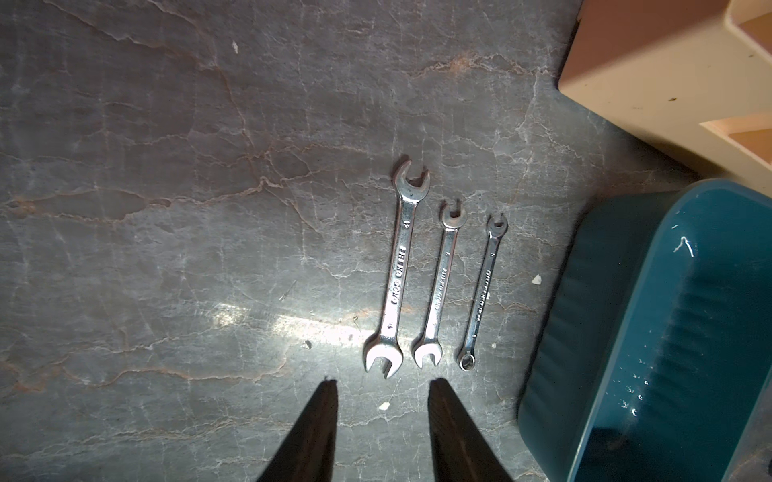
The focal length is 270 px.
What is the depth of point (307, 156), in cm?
17.6
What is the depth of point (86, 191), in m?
0.15
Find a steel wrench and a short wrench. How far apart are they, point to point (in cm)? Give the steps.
Steel wrench: at (497, 226), depth: about 21.1 cm
Short wrench: at (427, 345), depth: about 21.1 cm
Difference across the image: about 10.2 cm
Depth difference = 21.1 - 21.1 = 0.0 cm
Distance = sqrt(difference across the image^2 + depth difference^2) = sqrt(10.2^2 + 0.0^2) = 10.2 cm
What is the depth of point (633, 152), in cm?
23.0
